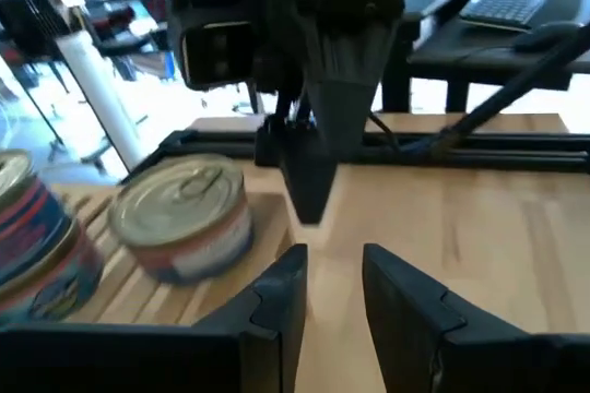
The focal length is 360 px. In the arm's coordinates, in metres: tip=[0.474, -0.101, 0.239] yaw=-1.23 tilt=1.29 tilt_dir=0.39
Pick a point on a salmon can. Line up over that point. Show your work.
Salmon can: pixel (8, 219)
Going straight down, the gripper lands: below the picture
Error right in the picture ≈ -0.153 m
Error up in the picture ≈ 0.052 m
Picture right, in the arm's axes = (cos(yaw), sin(yaw)) = (cos(-1.23), sin(-1.23)) = (0.334, -0.942)
Picture up, in the arm's axes = (-sin(yaw), cos(yaw)) = (0.942, 0.334)
Move = error right × picture right + error up × picture up = -0.153 × (0.334, -0.942) + 0.052 × (0.942, 0.334) = (-0.002, 0.161) m
New position = tip + move = (0.474, -0.101) + (-0.002, 0.161) = (0.472, 0.060) m
Distance to move = √((-0.002)² + 0.161²) = 0.161 m
Lined up before the move (within 0.02 m)? 0.161 ≥ 0.02, so no
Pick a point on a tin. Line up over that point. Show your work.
Tin: pixel (49, 290)
Going straight down, the gripper lands: below the picture
Error right in the picture ≈ -0.155 m
Error up in the picture ≈ 0.045 m
Picture right, in the arm's axes = (cos(yaw), sin(yaw)) = (cos(-1.23), sin(-1.23)) = (0.334, -0.942)
Picture up, in the arm's axes = (-sin(yaw), cos(yaw)) = (0.942, 0.334)
Move = error right × picture right + error up × picture up = -0.155 × (0.334, -0.942) + 0.045 × (0.942, 0.334) = (-0.009, 0.161) m
New position = tip + move = (0.474, -0.101) + (-0.009, 0.161) = (0.465, 0.060) m
Distance to move = √((-0.009)² + 0.161²) = 0.161 m
Lined up before the move (within 0.02 m)? 0.161 ≥ 0.02, so no
